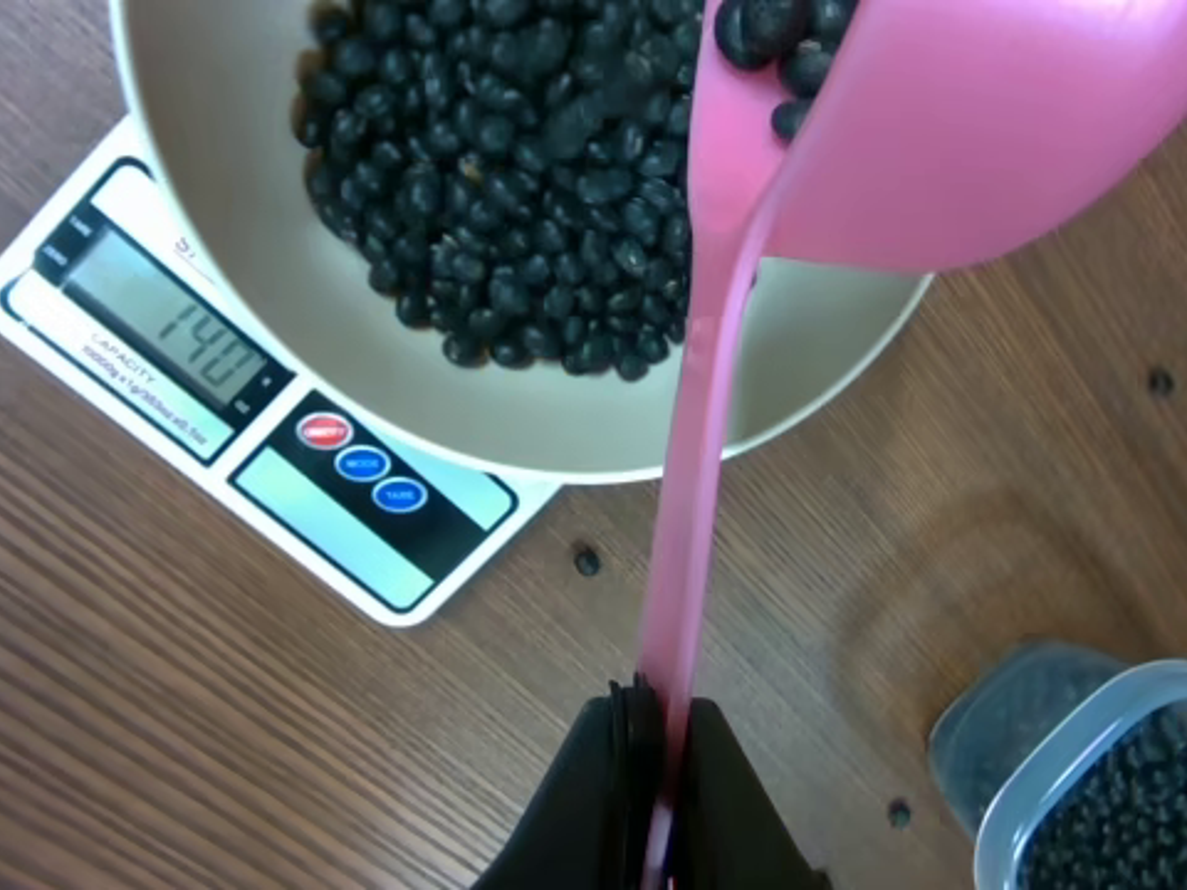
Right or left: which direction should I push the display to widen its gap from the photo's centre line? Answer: left
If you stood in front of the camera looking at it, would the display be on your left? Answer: no
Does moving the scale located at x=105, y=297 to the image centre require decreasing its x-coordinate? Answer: no
